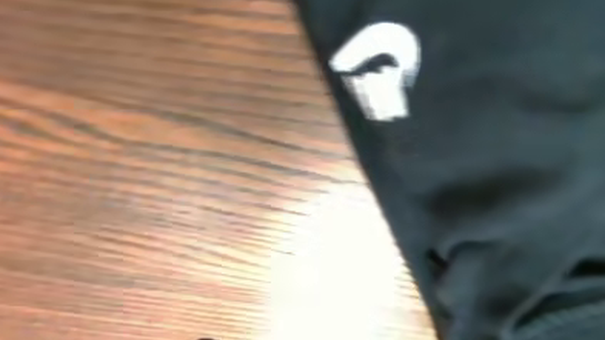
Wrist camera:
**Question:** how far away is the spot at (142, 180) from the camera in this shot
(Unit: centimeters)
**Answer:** 18.5 cm

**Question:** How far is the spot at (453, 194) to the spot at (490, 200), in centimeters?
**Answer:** 1.4 cm

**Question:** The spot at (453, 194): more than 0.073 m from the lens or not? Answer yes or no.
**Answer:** yes

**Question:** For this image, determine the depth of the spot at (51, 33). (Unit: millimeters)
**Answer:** 161 mm

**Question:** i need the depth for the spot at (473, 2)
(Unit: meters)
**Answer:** 0.149 m

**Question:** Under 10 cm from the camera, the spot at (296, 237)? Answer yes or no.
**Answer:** no

